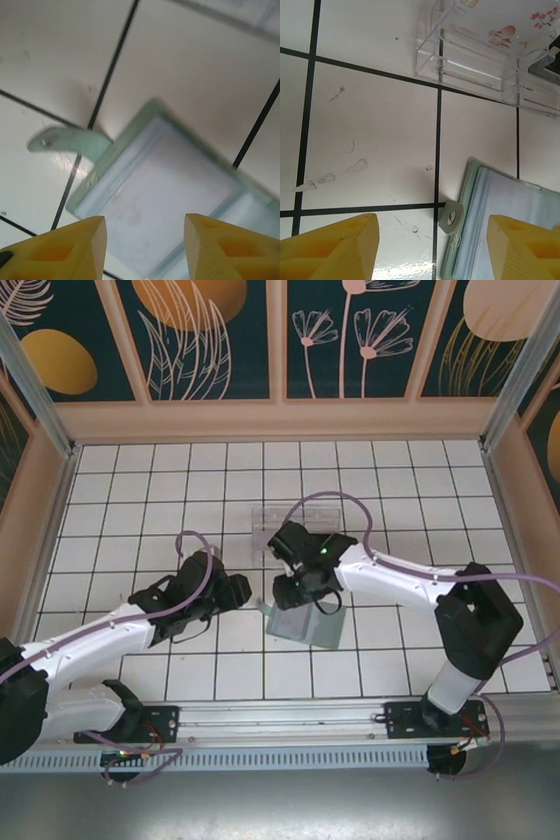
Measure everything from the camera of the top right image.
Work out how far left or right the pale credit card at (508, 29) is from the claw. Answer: Right by 6.0 cm
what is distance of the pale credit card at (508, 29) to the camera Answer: 18.4 cm
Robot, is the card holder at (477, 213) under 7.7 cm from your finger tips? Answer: No
